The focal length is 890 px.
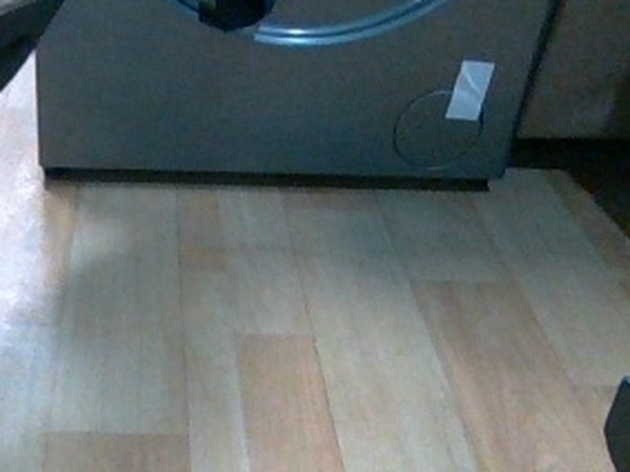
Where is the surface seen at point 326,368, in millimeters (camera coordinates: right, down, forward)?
(9, 135, 920)

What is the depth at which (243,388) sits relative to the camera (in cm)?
87.3

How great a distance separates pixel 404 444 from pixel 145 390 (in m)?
0.247

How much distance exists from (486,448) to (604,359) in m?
0.219

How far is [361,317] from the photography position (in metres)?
1.001

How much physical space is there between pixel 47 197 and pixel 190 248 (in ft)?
0.675

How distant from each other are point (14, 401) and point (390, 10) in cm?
60.3

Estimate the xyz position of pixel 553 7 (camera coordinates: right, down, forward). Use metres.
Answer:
(0.275, -0.269, 1.109)

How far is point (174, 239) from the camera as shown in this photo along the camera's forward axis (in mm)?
1060

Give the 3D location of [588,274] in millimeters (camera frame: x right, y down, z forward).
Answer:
(326, 47, 1151)

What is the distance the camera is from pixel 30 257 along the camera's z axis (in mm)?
985

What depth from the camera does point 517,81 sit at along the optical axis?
1.141 m

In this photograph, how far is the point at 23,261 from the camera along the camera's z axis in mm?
975

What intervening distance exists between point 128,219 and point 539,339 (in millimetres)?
493

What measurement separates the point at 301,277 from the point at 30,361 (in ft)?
1.101

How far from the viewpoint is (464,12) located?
106.5cm

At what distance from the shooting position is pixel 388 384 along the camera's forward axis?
918mm

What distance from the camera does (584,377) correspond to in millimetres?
981
